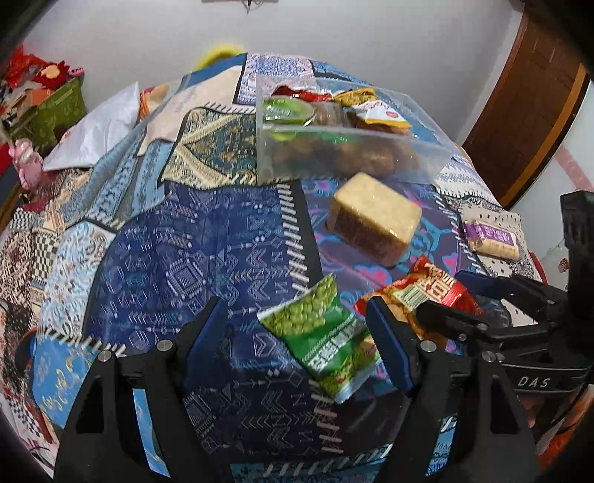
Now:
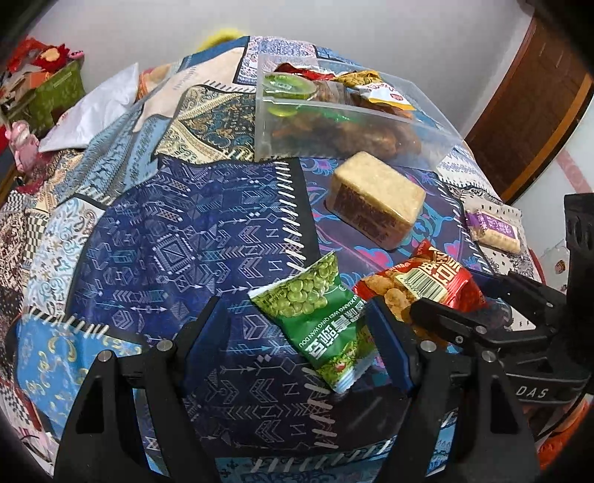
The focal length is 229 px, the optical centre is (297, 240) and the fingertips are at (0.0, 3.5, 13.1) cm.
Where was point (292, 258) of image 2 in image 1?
[297, 279]
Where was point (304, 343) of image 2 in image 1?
[307, 358]
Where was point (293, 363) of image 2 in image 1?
[300, 376]
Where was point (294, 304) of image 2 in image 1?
[296, 324]
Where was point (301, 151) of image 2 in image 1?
[302, 173]
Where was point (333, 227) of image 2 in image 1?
[335, 248]
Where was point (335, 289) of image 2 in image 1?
[332, 310]
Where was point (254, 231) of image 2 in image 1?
[260, 255]
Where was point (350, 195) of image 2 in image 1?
[349, 218]
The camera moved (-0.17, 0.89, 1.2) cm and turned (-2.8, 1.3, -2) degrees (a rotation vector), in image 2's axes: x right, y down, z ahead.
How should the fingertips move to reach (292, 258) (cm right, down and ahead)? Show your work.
In image 1: (297, 279)
Lens distortion: small
Corrected for the turn = (297, 279) rotated by (2.8, -1.3, 2) degrees = (291, 267)
Parallax in y = 267 - 258 = 9 px, too small to triangulate
Depth by eye ~ 15.9 cm
Right of the camera = (x - centre x) * depth / focal length = (292 - 297) * 15.9 / 229 = -0.3 cm
Down from the camera = (y - centre y) * depth / focal length = (258 - 240) * 15.9 / 229 = 1.2 cm
From the fingertips = (right, down, depth) - fingertips = (-0.3, 1.2, 15.9) - (0.0, 3.5, 13.1) = (-0.3, -2.3, 2.8) cm
Between the fingers? no
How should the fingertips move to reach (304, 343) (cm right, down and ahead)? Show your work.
In image 1: (307, 358)
Lens distortion: small
Corrected for the turn = (307, 358) rotated by (2.8, -1.3, 2) degrees = (298, 344)
Parallax in x = 298 - 304 = -6 px, too small to triangulate
Depth by eye ~ 11.8 cm
Right of the camera ~ 0.4 cm
Down from the camera ~ 5.7 cm
From the fingertips = (right, down, depth) - fingertips = (0.4, 5.7, 11.8) - (0.0, 3.5, 13.1) = (0.4, 2.2, -1.3) cm
Between the fingers? no
